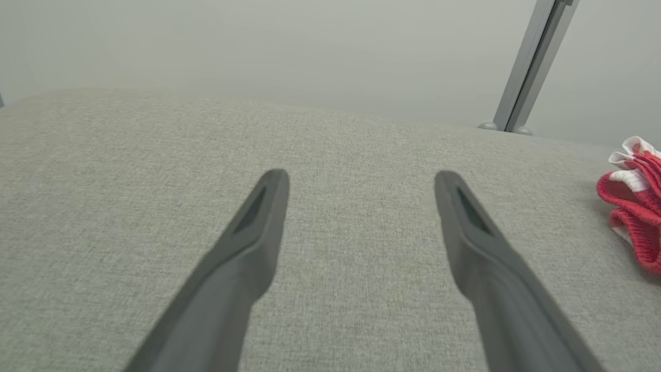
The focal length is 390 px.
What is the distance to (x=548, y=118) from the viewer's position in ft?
2.310

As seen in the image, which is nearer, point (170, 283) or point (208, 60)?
point (170, 283)

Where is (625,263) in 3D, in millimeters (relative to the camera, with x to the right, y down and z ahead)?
(200, 53, 244)

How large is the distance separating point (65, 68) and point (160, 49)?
20.1 cm

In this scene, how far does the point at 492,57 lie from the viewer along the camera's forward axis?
2.118 ft

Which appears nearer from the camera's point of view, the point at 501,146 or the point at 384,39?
the point at 501,146

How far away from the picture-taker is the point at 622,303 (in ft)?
0.717

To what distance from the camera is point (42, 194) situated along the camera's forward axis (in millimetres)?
272

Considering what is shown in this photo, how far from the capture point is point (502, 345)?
0.064m

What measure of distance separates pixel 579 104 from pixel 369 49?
16.37 inches

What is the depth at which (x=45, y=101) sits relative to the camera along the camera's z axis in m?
0.408

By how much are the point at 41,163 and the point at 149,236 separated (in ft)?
0.427

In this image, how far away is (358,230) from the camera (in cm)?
25.6

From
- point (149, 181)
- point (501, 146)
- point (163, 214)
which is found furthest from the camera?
point (501, 146)

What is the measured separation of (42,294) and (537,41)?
0.719m

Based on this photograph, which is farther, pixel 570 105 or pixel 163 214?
pixel 570 105

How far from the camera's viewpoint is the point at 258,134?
1.174 feet

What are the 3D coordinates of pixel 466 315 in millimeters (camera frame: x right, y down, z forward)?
(74, 71, 209)

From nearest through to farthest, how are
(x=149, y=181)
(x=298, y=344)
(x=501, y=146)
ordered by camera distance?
1. (x=298, y=344)
2. (x=149, y=181)
3. (x=501, y=146)

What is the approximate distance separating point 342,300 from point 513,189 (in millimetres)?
181

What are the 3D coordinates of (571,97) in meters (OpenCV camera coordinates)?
(0.455, -0.167, 0.672)

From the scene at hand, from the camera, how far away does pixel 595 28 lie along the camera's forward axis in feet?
1.947

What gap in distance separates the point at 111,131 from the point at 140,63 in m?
0.457
